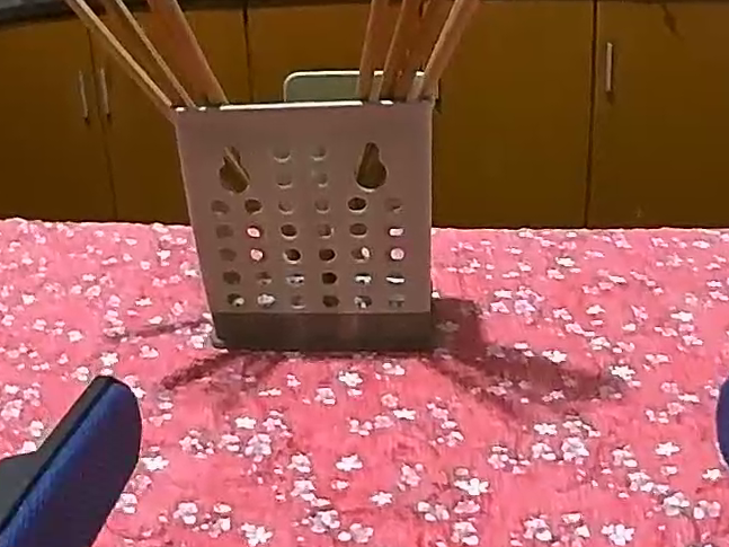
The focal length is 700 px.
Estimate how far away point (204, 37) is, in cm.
145.7
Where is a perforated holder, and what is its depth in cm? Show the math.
Position in the image: (309, 201)
Edge pixels: (193, 226), (430, 225)
Apparent size = √((430 − 193)² + (226 − 225)²) = 237 px
Physical size ≈ 12.7 cm
Distance = focal length × physical size ÷ apparent size = 700 × 12.7 ÷ 237 = 37.5 cm
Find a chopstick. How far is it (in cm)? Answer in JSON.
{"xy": [378, 2], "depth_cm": 29.6}
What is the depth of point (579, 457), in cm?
29.5
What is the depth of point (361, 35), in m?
1.466
